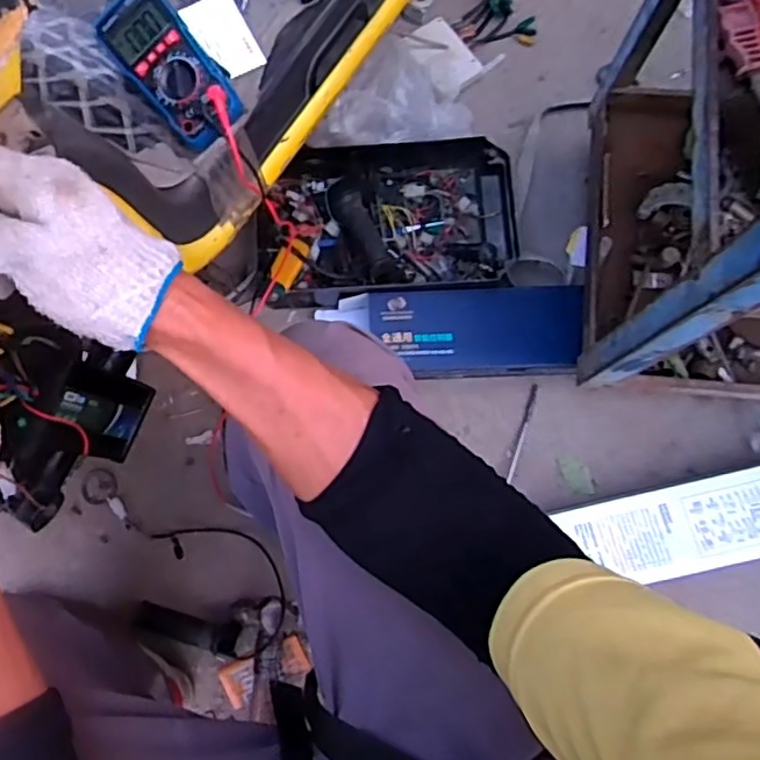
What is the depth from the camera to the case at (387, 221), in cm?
95.9
